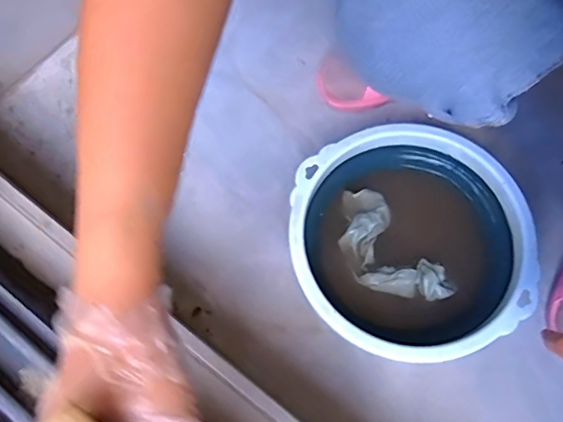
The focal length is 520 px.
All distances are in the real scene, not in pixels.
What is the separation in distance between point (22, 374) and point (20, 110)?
0.386 meters

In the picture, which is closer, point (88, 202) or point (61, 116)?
point (88, 202)

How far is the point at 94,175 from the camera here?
0.786ft

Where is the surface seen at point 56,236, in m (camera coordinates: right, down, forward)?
(-0.191, 0.022, 0.446)

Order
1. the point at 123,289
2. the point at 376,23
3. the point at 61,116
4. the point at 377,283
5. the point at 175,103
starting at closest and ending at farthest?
the point at 123,289 < the point at 175,103 < the point at 376,23 < the point at 377,283 < the point at 61,116

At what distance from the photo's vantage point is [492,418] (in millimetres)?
544

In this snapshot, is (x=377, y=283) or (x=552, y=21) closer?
(x=552, y=21)

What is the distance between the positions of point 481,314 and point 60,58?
577 millimetres

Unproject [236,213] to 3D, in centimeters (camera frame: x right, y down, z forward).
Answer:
(-5.1, 0.2, 59.7)

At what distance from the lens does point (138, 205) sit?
23.7 centimetres

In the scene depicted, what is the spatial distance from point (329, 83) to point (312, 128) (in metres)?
0.059

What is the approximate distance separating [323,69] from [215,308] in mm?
317

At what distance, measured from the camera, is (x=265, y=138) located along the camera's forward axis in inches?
24.68

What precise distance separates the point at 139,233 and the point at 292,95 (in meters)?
0.448

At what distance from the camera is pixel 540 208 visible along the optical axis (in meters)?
0.609

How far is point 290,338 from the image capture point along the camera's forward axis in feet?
1.798

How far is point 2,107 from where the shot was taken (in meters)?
0.650

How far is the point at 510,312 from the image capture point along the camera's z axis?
1.533 ft

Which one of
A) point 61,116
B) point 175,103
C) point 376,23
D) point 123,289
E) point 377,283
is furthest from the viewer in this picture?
point 61,116

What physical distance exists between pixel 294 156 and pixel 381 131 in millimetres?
135

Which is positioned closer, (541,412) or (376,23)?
(376,23)

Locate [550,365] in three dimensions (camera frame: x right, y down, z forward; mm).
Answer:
(290, 166, 553)

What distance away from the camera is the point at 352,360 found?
1.811 ft
